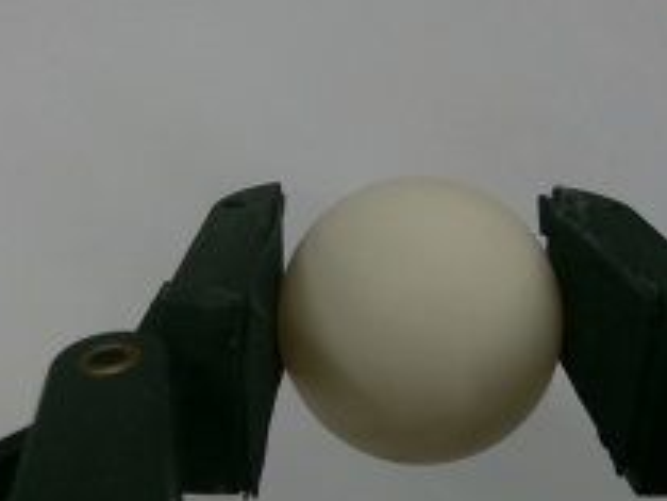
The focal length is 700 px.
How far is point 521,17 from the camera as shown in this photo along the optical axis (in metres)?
0.279

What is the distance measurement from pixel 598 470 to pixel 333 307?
14.2 cm

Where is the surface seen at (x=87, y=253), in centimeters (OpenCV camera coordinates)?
(-7.1, 0.1, 20.4)

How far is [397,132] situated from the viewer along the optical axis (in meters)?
0.241

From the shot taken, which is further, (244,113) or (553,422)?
(244,113)

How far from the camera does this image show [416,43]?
0.864 ft

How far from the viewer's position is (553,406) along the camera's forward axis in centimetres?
20.0

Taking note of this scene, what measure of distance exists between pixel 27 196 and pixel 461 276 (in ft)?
0.552

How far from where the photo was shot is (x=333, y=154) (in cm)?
23.2

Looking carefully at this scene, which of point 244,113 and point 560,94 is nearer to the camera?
point 244,113

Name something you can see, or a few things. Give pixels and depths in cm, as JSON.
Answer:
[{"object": "cream-white ball", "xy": [419, 314], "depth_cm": 8.0}, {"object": "pale sheet", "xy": [4, 59], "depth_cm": 23.4}]

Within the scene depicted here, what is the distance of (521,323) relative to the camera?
8.2 centimetres

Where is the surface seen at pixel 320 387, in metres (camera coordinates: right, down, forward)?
(-0.001, 0.017, 0.086)

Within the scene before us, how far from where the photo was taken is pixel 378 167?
0.232 m

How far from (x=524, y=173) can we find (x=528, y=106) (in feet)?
0.105

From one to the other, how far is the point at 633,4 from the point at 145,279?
0.236m

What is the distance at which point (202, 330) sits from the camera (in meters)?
0.071

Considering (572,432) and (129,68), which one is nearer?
(572,432)
